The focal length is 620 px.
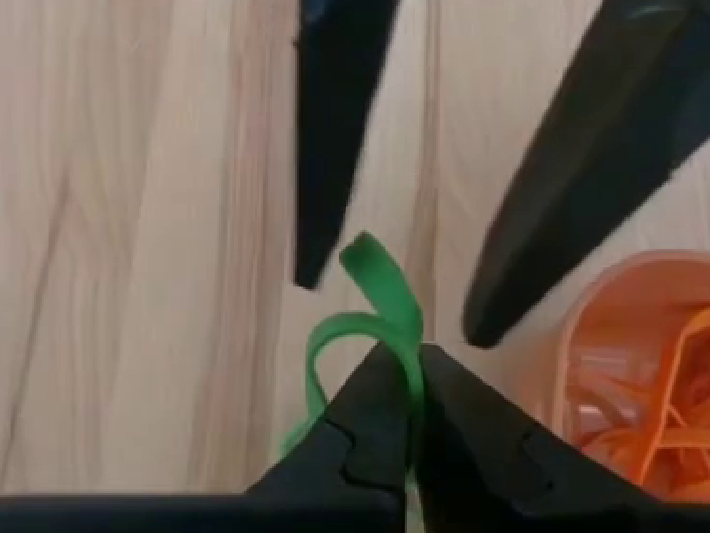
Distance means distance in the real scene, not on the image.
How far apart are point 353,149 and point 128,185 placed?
135 mm

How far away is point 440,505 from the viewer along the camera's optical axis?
8.4 centimetres

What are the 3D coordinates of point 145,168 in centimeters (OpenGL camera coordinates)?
(-6.7, 3.1, -19.6)

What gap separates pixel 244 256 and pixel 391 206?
49mm

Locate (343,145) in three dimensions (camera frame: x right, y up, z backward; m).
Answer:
(-0.001, 0.016, -0.080)

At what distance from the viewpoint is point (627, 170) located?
7.8cm

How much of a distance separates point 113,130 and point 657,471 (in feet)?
0.624

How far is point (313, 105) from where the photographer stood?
0.255 ft

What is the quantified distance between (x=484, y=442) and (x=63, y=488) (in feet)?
0.474

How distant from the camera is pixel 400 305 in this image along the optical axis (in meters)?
0.094

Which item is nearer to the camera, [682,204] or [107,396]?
[107,396]

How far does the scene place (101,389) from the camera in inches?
7.00

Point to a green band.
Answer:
(383, 303)

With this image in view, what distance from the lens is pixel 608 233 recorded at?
0.082 meters

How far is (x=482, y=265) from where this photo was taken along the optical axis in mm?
98

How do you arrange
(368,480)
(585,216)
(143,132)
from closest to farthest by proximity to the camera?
(368,480), (585,216), (143,132)

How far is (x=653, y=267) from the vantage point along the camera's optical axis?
0.141m

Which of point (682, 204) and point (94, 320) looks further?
point (682, 204)
